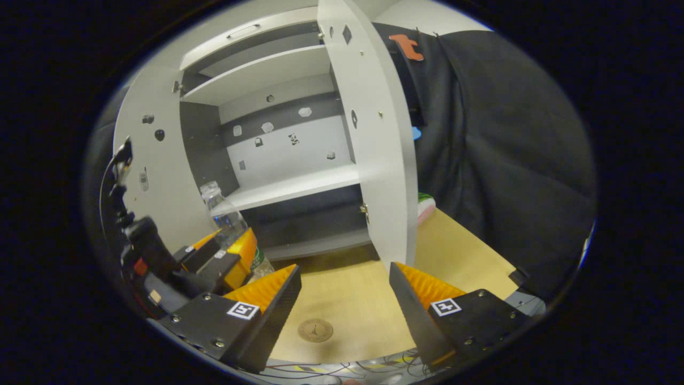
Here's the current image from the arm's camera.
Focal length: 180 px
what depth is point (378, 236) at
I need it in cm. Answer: about 40.3 cm
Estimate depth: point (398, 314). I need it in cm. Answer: about 34.9 cm
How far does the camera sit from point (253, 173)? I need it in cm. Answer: about 66.0 cm
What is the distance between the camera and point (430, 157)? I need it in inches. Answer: about 30.4 in
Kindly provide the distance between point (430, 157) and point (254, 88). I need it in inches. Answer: about 36.0 in
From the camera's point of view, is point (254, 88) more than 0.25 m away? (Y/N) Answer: Y
